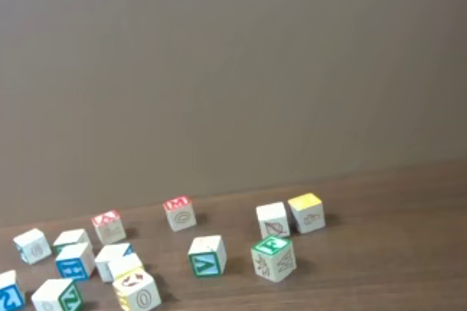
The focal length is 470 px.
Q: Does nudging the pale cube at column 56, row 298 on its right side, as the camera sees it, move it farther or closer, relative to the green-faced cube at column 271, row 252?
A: farther
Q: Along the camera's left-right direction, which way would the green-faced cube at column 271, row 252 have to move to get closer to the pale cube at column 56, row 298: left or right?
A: left
